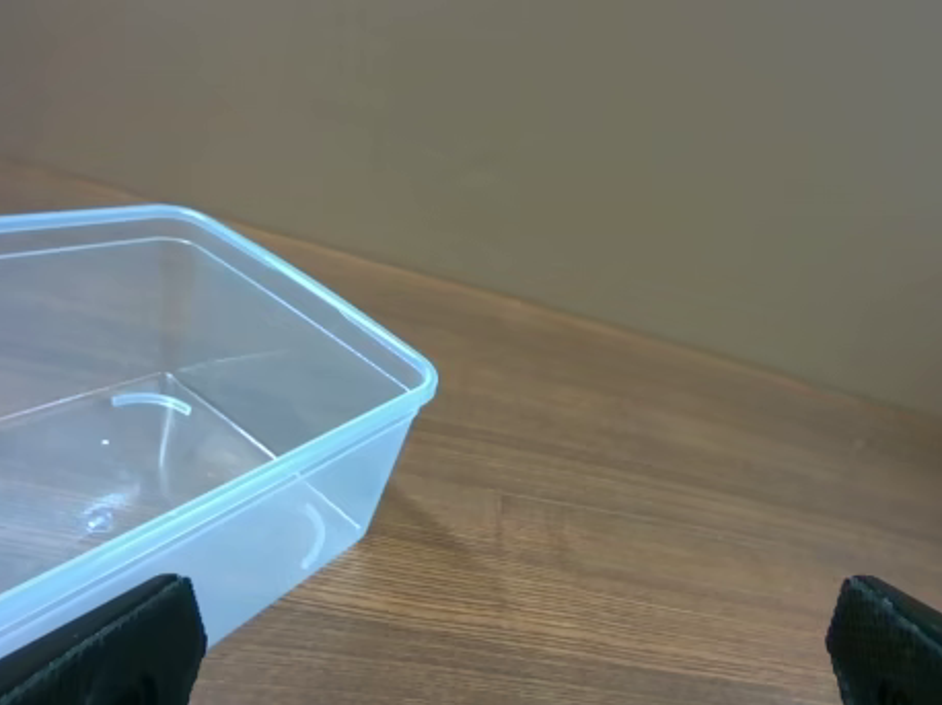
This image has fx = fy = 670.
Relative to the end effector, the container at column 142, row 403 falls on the left.
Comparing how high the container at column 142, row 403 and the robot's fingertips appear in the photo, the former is higher.
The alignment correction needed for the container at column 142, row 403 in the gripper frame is 20.0 cm to the left and 9.8 cm down.
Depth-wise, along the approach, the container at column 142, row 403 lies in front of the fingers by 23.7 cm.
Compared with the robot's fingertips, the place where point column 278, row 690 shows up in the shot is lower.
